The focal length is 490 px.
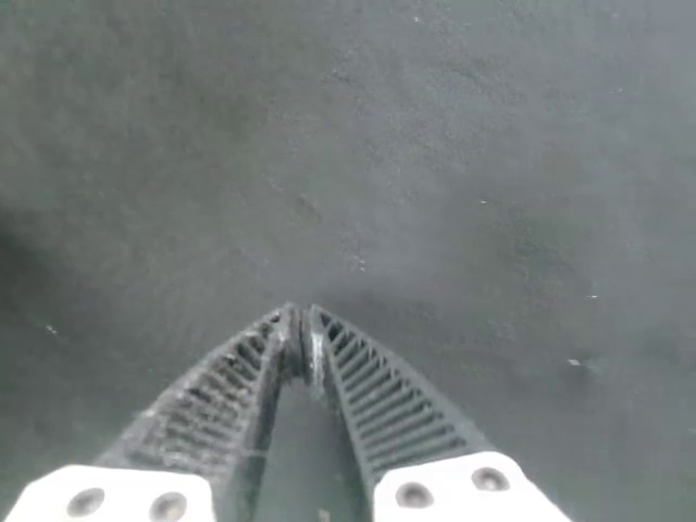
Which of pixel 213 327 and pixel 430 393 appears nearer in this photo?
pixel 430 393

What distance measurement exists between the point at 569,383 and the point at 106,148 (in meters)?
0.180

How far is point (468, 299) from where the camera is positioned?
7.00 inches

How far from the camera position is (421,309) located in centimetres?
17.3

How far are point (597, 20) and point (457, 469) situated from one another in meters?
0.222

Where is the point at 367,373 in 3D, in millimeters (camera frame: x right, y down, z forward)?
(5, 27, 109)

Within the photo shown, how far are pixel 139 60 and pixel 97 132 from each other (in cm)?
3.1

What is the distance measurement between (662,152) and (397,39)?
0.405 feet

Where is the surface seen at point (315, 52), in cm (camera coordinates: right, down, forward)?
(-1.0, -7.7, 19.2)

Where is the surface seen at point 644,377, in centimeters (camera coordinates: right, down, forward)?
(11.2, 4.7, 18.3)

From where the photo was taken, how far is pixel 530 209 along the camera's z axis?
0.193 metres

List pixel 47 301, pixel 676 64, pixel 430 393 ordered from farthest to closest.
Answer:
pixel 676 64 → pixel 47 301 → pixel 430 393

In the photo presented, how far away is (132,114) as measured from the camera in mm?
171

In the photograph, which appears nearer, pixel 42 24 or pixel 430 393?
pixel 430 393

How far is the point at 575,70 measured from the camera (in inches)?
8.45

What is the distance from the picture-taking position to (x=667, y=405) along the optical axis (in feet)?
0.598

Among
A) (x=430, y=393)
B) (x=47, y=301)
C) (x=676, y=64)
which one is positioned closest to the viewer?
(x=430, y=393)

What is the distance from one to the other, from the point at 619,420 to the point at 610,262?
5.9 cm

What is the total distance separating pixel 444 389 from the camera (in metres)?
0.167

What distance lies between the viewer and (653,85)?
221mm

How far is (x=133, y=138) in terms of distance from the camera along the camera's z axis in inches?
6.65

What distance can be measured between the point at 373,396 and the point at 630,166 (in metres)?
0.168

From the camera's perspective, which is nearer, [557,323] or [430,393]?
[430,393]
